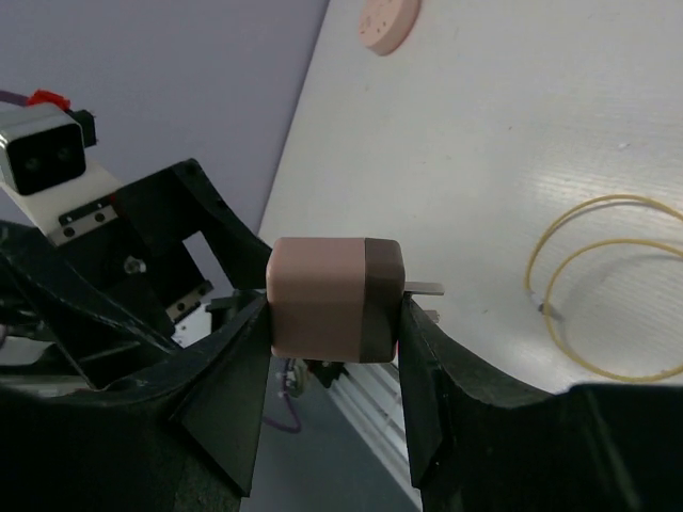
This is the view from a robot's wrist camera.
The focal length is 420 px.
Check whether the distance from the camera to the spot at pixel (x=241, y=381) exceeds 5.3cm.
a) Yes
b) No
a) Yes
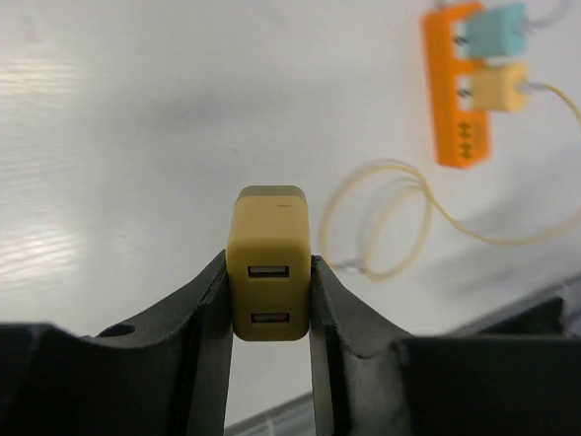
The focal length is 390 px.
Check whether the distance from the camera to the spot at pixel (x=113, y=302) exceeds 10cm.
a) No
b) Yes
b) Yes
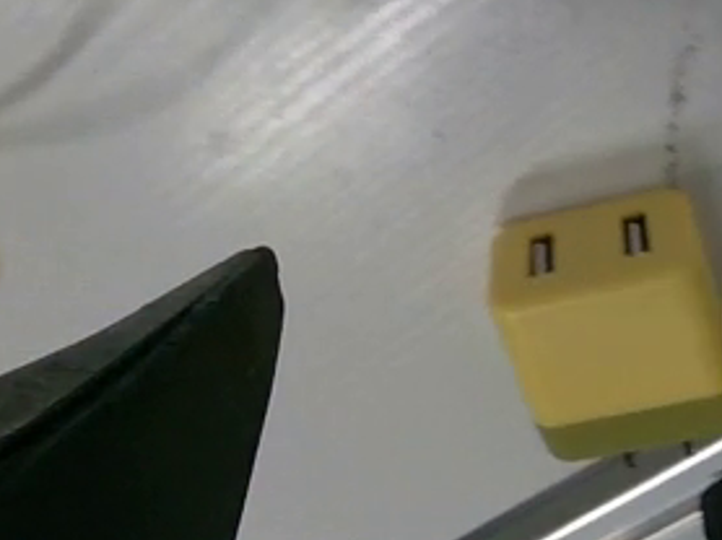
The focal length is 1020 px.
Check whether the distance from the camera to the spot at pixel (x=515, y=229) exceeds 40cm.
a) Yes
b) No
b) No
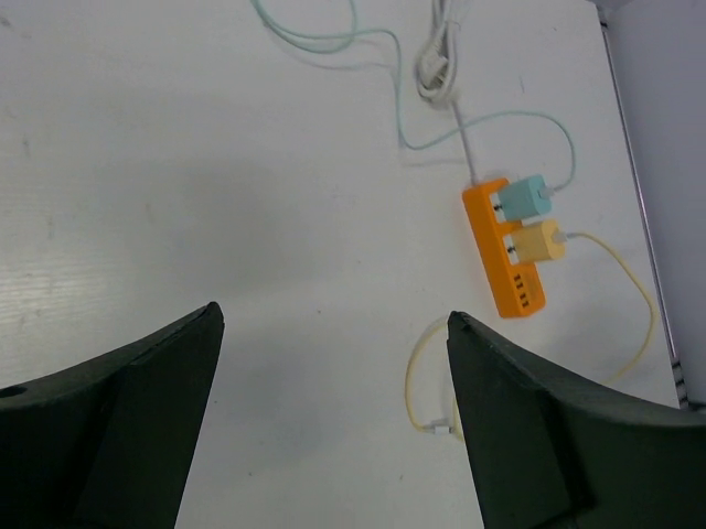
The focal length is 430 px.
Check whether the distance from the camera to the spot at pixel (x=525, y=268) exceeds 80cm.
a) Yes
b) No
b) No
